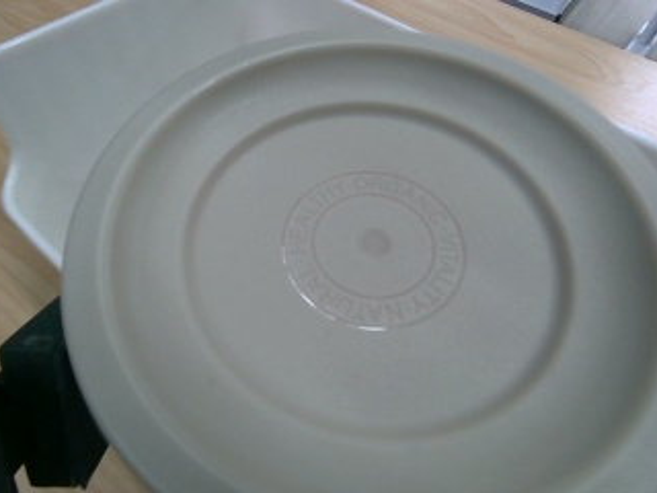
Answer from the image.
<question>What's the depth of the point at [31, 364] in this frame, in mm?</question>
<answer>About 58 mm from the camera.</answer>
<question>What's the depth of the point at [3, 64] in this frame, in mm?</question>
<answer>About 147 mm from the camera.</answer>
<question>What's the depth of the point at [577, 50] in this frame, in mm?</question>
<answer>About 350 mm from the camera.</answer>
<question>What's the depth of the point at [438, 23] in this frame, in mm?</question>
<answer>About 357 mm from the camera.</answer>
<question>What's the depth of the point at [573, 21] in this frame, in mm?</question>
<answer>About 1545 mm from the camera.</answer>
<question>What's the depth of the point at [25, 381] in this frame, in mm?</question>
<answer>About 59 mm from the camera.</answer>
